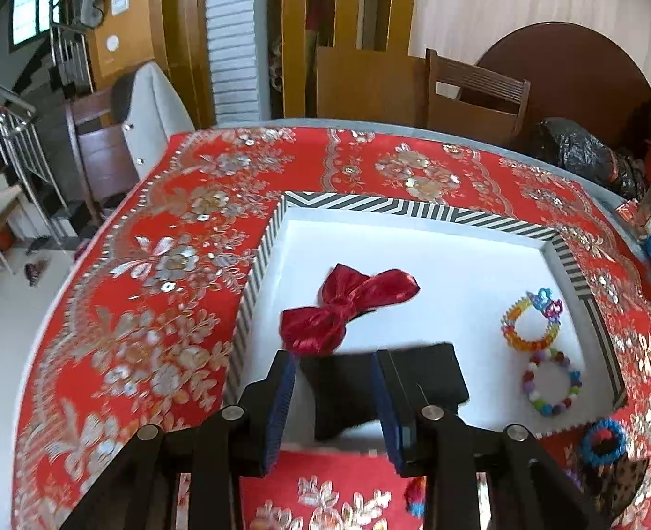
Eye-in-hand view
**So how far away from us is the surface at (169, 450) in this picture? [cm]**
That's 6.0 cm.

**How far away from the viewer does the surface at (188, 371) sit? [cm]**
Approximately 19.3 cm.

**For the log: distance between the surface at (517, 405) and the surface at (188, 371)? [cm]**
Estimated: 26.0 cm.

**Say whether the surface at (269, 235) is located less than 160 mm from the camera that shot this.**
No

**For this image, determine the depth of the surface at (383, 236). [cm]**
Estimated at 29.0 cm.

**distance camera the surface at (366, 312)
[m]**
Depth: 0.230 m.

